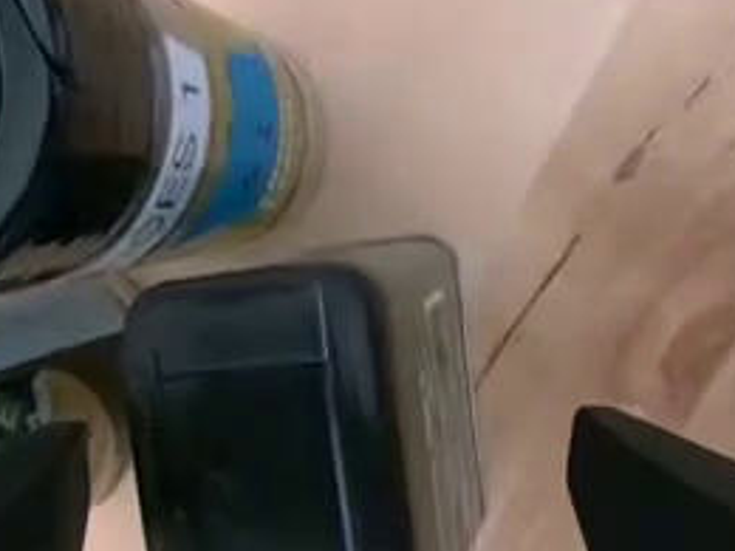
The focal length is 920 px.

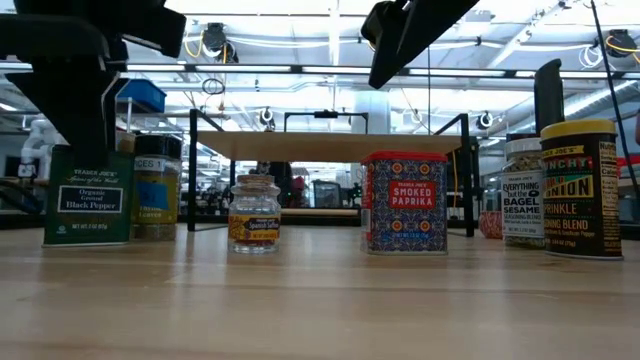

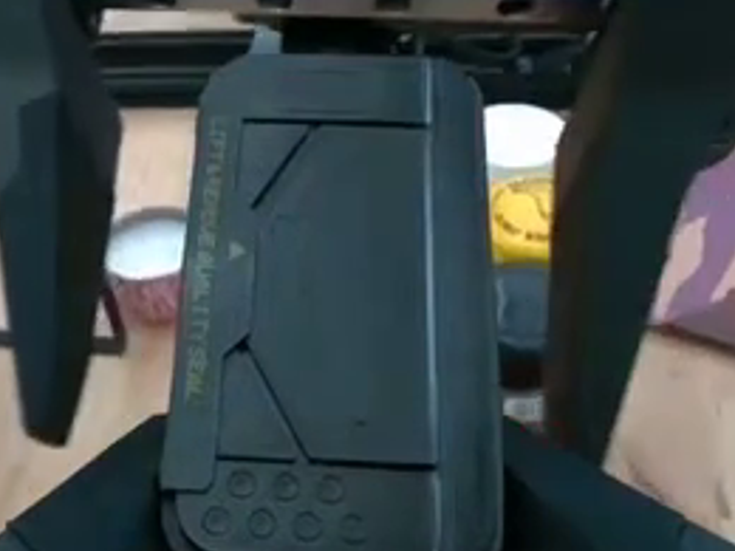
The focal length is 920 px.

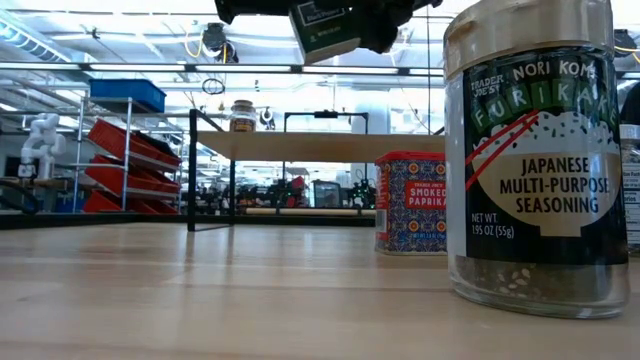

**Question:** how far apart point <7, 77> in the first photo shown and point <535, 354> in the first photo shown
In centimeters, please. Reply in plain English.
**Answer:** approx 12.1 cm

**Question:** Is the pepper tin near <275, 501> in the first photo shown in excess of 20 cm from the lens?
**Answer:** No.

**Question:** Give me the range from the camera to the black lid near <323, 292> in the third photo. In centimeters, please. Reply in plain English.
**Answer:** Close to 8.9 cm.

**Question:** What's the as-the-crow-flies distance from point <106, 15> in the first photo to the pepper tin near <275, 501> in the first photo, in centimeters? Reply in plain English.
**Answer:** Roughly 5.5 cm.

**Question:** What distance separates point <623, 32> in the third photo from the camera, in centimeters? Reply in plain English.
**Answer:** I'd say 13.3 cm.

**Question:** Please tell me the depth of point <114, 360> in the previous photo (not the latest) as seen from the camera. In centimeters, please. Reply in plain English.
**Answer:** The depth is 44.9 cm.

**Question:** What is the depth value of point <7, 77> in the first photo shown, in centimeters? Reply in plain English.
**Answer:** Roughly 7.9 cm from the viewpoint.

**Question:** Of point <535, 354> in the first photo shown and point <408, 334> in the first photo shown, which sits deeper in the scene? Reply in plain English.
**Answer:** Point <535, 354> in the first photo shown is deeper.

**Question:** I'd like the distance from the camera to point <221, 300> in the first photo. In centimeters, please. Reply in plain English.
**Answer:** The camera is 10.1 cm from point <221, 300> in the first photo.

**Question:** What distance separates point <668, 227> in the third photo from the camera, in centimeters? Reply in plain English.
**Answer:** About 13.2 cm from the camera.

